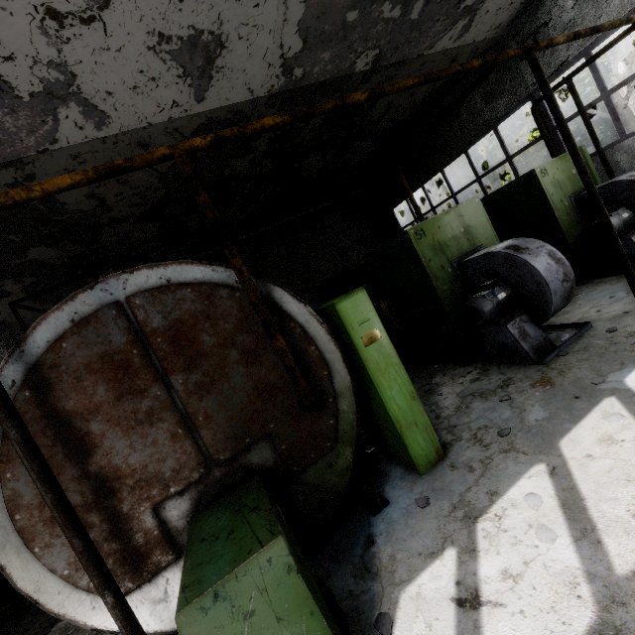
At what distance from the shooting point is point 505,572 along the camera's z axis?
249 cm

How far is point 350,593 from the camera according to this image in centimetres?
296

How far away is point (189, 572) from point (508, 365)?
218 inches

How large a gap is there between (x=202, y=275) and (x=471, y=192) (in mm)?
26266

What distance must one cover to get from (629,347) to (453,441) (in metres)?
2.78

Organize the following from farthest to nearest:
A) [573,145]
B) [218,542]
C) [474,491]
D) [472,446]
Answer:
[573,145] → [472,446] → [474,491] → [218,542]

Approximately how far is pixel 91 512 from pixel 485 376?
19.0 ft

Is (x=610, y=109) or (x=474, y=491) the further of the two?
(x=610, y=109)

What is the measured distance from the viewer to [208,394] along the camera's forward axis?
10.8ft

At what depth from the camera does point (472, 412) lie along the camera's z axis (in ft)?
15.7

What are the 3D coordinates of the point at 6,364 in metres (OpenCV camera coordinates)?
(-2.78, 0.42, 2.84)

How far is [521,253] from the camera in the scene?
5262 mm

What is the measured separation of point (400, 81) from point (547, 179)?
5.60 meters

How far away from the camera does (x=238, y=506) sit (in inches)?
107

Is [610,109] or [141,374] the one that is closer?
[141,374]

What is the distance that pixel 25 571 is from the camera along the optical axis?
8.98 ft

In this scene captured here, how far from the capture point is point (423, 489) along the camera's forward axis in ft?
12.4

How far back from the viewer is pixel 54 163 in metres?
5.70

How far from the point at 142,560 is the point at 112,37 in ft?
20.4

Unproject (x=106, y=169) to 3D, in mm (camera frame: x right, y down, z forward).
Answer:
(-1899, -1336, 2859)

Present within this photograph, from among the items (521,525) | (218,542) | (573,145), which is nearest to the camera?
(218,542)

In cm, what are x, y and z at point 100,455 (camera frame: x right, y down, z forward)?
(-202, 129, 295)

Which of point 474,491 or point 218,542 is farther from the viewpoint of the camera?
point 474,491
